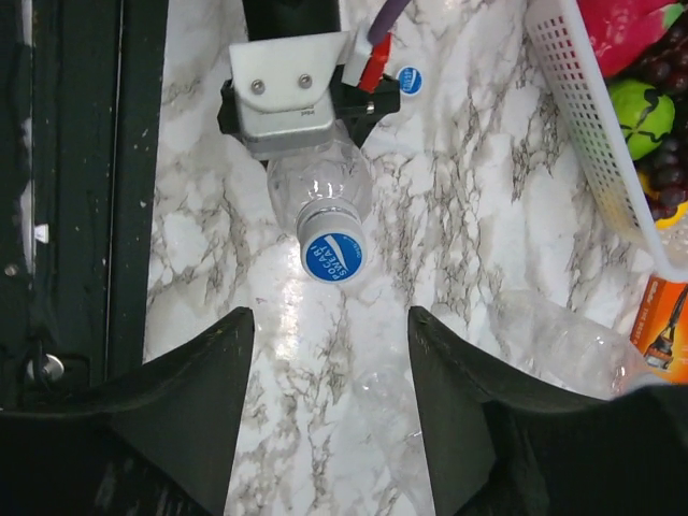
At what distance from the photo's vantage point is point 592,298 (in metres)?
0.540

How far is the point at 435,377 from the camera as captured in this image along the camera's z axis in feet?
0.328

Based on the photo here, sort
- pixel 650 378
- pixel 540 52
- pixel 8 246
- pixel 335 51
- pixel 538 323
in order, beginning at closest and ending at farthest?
pixel 335 51 < pixel 650 378 < pixel 8 246 < pixel 540 52 < pixel 538 323

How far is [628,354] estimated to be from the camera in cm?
35.4

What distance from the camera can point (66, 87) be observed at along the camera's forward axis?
35.4 centimetres

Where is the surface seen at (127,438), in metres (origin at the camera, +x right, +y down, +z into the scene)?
(-0.034, 0.027, 0.064)

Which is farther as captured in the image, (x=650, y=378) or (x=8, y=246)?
(x=8, y=246)

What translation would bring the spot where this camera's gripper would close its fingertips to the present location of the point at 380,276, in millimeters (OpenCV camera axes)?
(42, -2, 313)

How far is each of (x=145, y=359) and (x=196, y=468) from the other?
1.233ft

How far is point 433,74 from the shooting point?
42.4cm

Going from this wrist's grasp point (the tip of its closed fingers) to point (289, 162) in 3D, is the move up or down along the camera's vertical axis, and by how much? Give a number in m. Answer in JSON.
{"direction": "up", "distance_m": 0.069}

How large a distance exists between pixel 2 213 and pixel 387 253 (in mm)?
356

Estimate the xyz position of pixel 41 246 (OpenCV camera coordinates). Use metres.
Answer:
(-0.276, -0.012, 0.377)

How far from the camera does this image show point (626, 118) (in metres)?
0.398

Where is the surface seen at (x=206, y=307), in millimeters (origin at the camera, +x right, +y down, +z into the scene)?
(-141, 48, 425)

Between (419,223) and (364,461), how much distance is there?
0.976 feet

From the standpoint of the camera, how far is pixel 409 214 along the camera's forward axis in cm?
45.3

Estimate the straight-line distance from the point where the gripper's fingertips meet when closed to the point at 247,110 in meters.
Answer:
0.096

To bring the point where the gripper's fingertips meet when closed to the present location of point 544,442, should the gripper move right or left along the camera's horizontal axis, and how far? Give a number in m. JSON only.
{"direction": "right", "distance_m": 0.029}

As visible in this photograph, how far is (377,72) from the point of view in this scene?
0.168m

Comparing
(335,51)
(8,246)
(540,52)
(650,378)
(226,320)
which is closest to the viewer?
(226,320)

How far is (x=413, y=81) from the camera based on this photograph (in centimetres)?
40.6

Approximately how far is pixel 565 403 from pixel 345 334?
1.345 feet

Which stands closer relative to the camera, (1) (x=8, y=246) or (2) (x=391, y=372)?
(1) (x=8, y=246)

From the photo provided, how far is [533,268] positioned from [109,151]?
1.543ft

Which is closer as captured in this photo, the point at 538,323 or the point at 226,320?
the point at 226,320

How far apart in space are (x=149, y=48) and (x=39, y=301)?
9.86 inches
